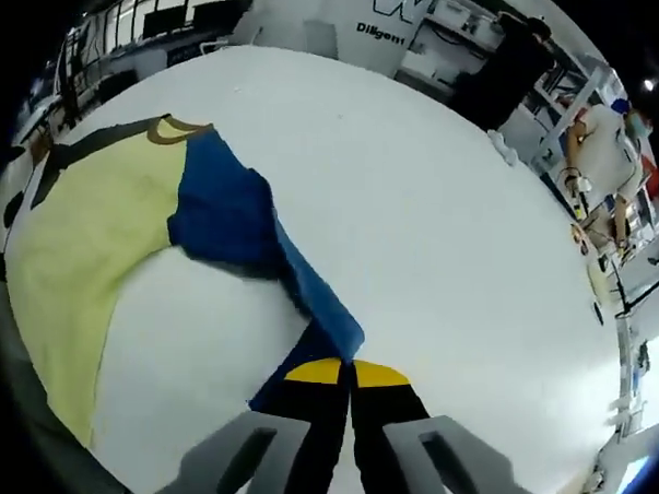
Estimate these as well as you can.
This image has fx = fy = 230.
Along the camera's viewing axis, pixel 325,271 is 21.0 cm out.
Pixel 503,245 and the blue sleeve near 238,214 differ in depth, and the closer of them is the blue sleeve near 238,214.
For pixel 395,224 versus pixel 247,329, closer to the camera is pixel 247,329.
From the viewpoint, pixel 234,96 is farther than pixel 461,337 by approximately 15.8 cm.
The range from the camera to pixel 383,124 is 41.5 cm.
